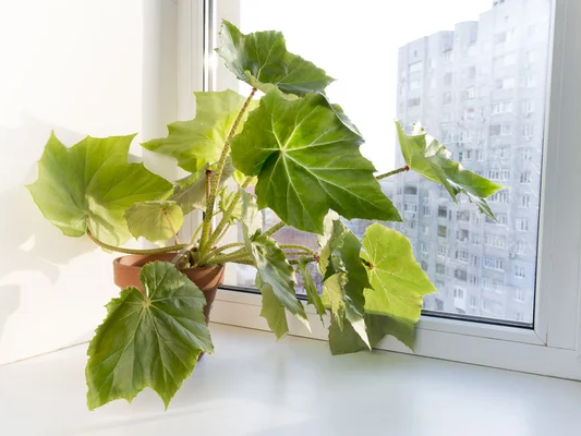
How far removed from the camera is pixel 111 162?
835mm

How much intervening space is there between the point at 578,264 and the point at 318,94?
550 mm

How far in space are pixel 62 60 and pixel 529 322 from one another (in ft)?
3.25

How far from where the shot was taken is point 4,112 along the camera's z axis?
76 centimetres

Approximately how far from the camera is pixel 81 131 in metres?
0.89

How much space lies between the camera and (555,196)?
795 mm

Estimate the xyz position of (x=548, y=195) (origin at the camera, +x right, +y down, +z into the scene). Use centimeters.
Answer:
(45, -4, 80)

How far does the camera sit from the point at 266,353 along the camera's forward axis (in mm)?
906

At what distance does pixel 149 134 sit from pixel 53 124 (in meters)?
0.24

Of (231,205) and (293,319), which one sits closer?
(231,205)

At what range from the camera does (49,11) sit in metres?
0.82

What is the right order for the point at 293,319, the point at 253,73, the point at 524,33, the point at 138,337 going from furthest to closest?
the point at 293,319 > the point at 524,33 > the point at 253,73 > the point at 138,337

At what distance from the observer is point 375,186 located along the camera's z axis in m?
0.60

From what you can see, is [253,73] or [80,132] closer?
[253,73]

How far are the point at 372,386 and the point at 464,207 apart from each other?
1.30ft

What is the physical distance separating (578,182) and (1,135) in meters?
0.96

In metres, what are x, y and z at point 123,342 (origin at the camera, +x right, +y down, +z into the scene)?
(-0.22, 0.16, 0.60)

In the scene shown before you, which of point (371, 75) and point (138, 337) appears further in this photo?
point (371, 75)

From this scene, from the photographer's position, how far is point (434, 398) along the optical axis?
73cm

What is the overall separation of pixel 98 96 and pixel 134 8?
0.23 metres

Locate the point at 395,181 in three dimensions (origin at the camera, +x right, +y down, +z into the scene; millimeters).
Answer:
(221, -77, 972)

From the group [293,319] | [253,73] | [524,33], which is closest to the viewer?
[253,73]

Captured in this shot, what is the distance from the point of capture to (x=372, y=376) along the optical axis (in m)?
0.81
